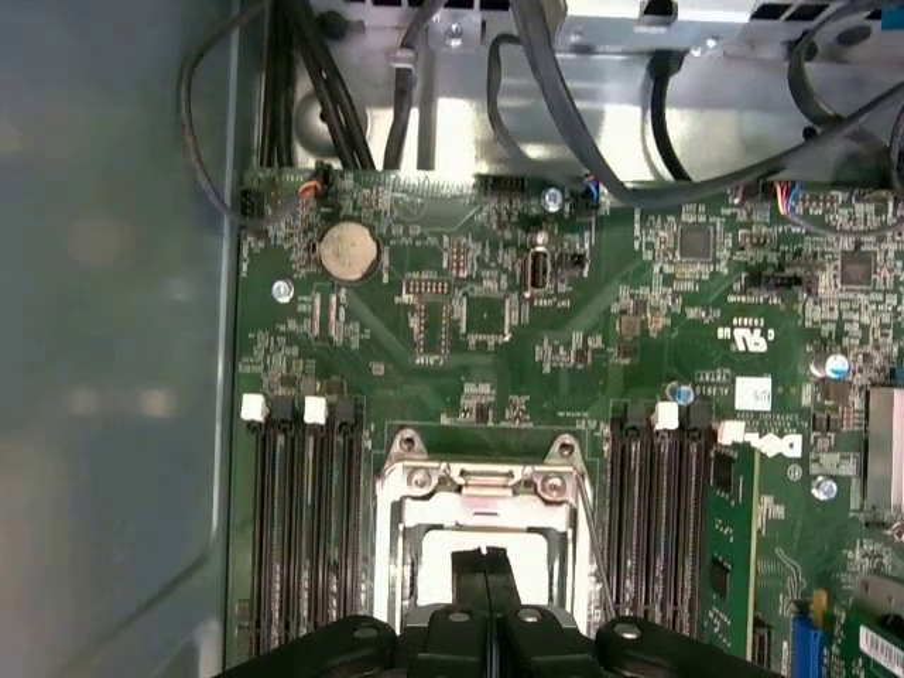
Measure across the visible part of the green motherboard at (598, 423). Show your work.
Real size ≈ 21.8 cm
Edge pixels: (237, 417), (865, 428)
Size in the image = √((865 - 237)² + (428 - 417)²) = 628 px
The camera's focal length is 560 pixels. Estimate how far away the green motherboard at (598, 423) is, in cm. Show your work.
Depth = focal length × real size / size in the image = 560 × 21.8 / 628 = 19.4 cm
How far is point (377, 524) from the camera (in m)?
0.196
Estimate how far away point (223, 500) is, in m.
0.196
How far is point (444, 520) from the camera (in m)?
0.191
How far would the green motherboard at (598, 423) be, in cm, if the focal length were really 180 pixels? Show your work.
Depth = focal length × real size / size in the image = 180 × 21.8 / 628 = 6.2 cm
